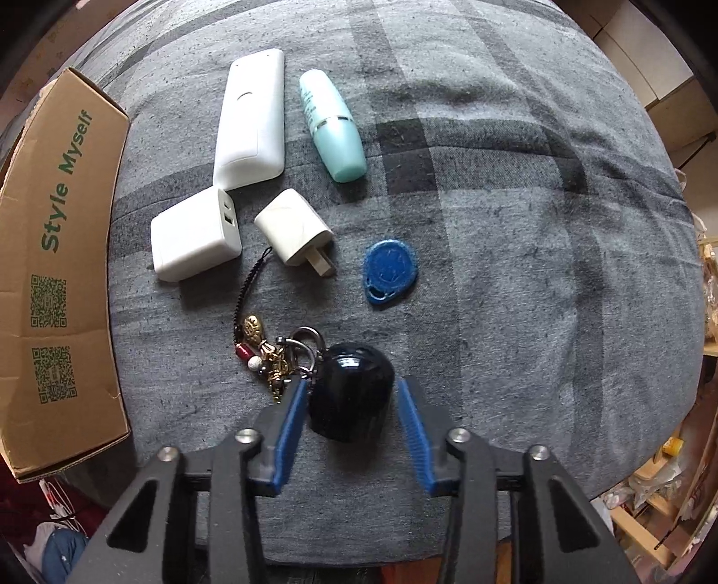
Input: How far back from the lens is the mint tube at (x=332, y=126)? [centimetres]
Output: approximately 12.3 centimetres
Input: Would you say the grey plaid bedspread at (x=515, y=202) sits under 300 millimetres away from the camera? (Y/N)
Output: Y
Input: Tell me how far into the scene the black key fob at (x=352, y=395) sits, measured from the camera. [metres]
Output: approximately 0.115 metres
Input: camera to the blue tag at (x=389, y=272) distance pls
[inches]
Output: approximately 5.3 inches
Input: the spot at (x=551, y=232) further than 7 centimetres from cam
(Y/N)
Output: Y
